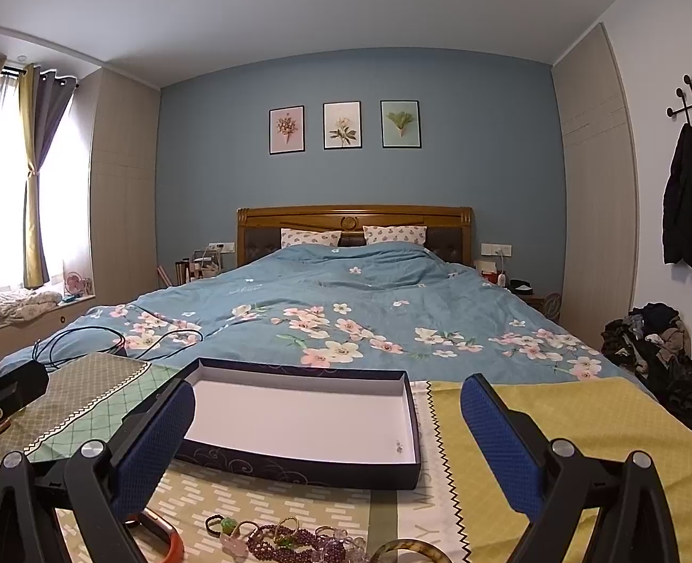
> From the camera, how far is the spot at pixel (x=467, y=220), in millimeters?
2282
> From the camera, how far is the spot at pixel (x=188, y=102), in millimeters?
2487
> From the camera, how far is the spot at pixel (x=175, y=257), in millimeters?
2745
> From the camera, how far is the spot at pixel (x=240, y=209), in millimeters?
2572
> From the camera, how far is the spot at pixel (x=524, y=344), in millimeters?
800
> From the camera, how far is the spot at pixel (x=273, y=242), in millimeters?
2458
